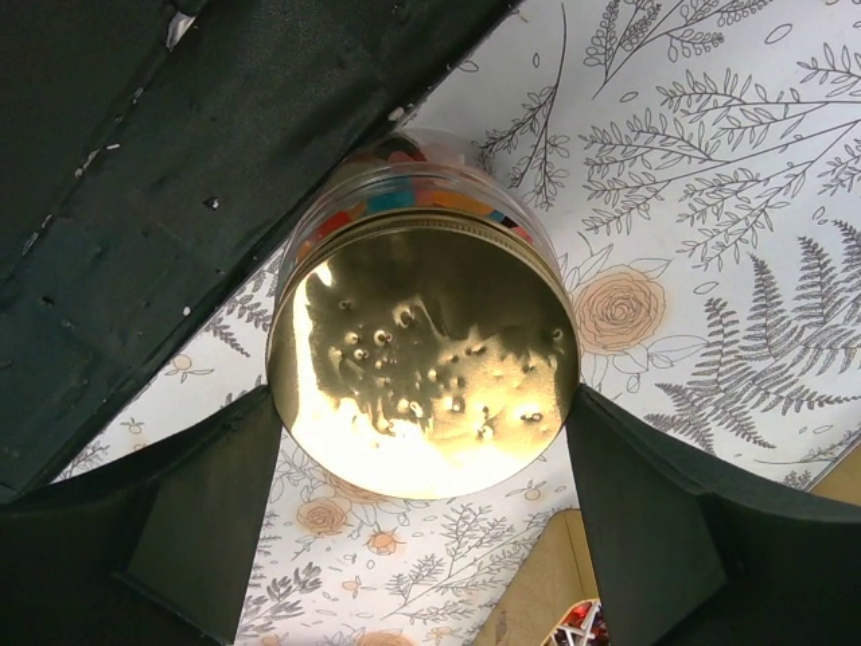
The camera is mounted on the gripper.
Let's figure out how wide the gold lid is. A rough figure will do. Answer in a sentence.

It's about 0.08m across.

